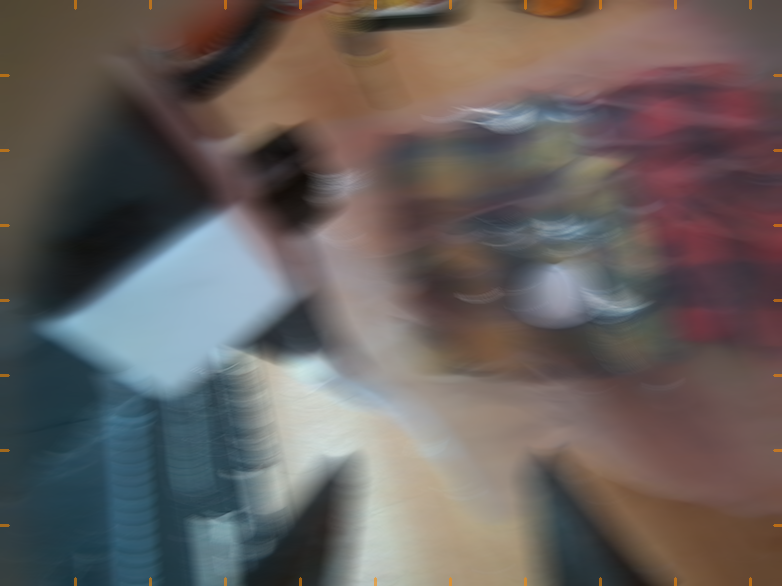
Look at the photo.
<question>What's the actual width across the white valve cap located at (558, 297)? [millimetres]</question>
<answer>roughly 62 mm</answer>
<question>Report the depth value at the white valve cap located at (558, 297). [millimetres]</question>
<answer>roughly 319 mm</answer>
